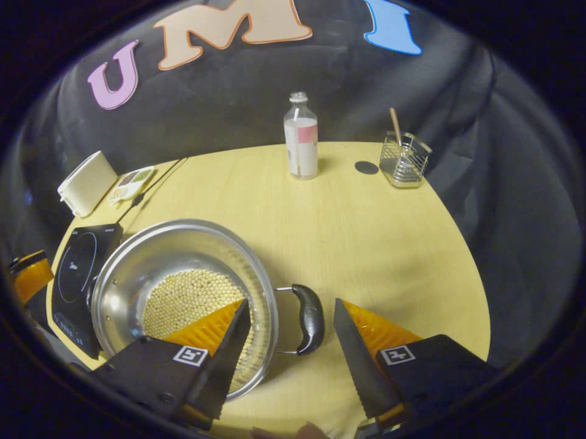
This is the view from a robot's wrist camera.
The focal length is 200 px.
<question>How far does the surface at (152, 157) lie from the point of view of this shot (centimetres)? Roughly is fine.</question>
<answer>49</answer>
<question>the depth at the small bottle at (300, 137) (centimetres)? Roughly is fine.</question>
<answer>32</answer>
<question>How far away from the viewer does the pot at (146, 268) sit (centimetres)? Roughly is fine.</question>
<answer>23</answer>
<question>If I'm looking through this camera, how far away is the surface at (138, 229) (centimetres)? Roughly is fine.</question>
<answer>34</answer>
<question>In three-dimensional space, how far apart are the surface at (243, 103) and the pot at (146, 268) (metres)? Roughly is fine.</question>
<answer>0.46</answer>
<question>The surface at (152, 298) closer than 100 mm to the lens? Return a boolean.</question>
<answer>false</answer>
